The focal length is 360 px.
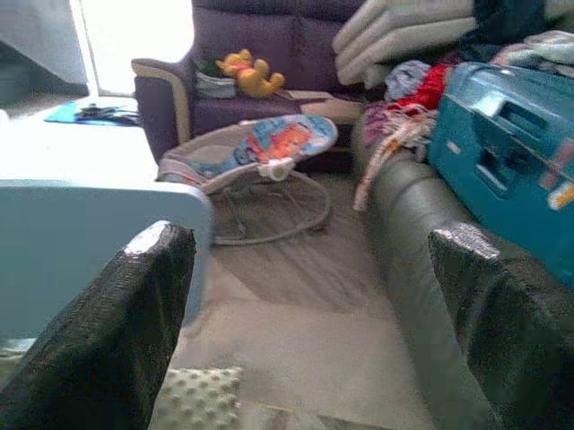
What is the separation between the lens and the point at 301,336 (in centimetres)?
103.2

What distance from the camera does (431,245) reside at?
0.334ft

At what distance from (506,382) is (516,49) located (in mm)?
1302

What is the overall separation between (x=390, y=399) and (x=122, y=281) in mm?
987

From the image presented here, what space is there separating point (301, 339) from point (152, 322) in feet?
3.317

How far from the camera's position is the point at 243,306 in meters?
1.106

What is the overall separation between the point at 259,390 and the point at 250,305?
0.870 feet

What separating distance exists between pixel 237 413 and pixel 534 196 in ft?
1.833

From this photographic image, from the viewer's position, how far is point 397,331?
106.0cm

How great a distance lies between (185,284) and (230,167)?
1409mm

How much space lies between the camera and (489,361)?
0.249 feet

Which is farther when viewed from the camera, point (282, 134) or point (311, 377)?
point (282, 134)

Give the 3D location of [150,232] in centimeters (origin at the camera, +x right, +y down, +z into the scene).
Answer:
(-3.1, 0.5, 8.4)

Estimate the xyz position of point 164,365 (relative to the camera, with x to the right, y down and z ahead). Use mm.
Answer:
(-27, 34, 82)

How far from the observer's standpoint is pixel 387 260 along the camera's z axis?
41.61 inches

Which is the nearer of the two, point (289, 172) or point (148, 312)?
point (148, 312)

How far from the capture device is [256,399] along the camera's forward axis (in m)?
0.882

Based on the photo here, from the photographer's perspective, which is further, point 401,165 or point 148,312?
point 401,165

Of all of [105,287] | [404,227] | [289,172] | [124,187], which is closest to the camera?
[105,287]

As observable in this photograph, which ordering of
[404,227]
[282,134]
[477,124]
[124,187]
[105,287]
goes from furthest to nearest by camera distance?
[282,134] → [404,227] → [477,124] → [124,187] → [105,287]

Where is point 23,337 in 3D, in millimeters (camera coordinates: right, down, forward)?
(-328, 156, 455)

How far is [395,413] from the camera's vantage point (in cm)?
87.2

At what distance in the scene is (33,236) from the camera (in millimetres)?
403
